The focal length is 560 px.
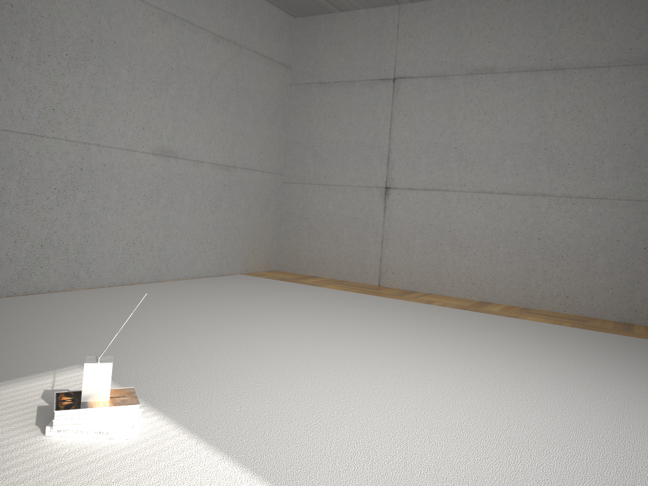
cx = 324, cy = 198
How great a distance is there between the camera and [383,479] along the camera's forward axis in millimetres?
1697

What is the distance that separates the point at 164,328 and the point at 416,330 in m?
1.71

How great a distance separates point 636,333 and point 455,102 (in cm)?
275

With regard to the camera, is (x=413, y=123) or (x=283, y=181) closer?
(x=413, y=123)

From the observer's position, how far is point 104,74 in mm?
4626

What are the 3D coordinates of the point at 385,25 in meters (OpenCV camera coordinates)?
(0.70, -1.95, 6.33)

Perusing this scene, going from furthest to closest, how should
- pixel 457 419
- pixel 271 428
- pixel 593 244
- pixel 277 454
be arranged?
pixel 593 244 > pixel 457 419 > pixel 271 428 > pixel 277 454

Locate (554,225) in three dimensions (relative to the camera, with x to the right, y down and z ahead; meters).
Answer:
(2.19, 0.26, 5.31)

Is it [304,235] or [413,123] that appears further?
[304,235]

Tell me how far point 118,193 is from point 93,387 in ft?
10.4

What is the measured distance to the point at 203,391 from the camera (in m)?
2.35

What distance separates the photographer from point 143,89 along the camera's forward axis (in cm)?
499

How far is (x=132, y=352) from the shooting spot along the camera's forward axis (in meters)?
2.85

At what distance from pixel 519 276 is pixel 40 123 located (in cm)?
442

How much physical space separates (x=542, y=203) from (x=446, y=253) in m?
1.07

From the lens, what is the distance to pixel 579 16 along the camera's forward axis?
530 cm

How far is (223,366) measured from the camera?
107 inches

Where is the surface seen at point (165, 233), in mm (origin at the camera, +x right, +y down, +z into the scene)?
(-1504, 338, 5308)

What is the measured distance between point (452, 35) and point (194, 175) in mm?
3065

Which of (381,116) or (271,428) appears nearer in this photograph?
(271,428)

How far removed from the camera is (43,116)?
419 centimetres

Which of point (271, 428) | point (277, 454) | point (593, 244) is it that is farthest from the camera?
point (593, 244)

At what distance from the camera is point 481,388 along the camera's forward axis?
2695 mm
